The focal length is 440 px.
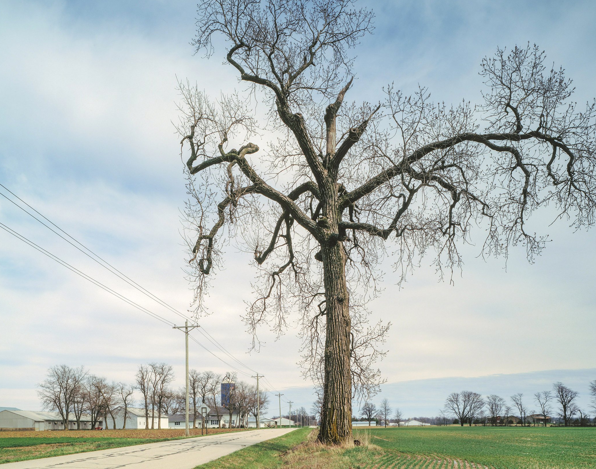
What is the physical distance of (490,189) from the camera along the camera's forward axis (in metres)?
10.4

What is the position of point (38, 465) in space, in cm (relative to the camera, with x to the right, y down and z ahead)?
(-578, 514, 1028)

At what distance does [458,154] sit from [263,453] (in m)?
10.9

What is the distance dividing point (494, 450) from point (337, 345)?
5226 mm

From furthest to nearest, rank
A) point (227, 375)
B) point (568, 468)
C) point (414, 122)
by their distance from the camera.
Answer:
1. point (227, 375)
2. point (414, 122)
3. point (568, 468)

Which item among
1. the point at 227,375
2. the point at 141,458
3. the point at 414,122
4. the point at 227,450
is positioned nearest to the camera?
the point at 414,122

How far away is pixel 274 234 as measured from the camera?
14110mm

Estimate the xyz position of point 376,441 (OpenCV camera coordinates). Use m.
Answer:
(2.61, 6.78, 14.49)

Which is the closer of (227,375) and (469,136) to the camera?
(469,136)

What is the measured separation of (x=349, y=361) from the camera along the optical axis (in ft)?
37.2

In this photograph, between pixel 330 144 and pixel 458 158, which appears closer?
pixel 458 158

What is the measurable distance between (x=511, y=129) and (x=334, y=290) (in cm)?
610

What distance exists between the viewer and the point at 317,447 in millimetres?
10455

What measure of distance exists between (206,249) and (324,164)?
13.6ft

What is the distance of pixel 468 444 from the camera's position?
1417 cm

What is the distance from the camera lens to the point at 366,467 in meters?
7.94

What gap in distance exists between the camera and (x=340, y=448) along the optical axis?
9974 mm

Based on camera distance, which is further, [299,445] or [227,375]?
[227,375]

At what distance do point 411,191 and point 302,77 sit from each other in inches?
193

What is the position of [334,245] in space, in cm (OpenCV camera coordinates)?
(101, 28, 1197)

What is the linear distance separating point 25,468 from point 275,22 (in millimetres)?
12053

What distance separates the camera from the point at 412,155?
10.3 meters

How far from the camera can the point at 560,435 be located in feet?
78.2
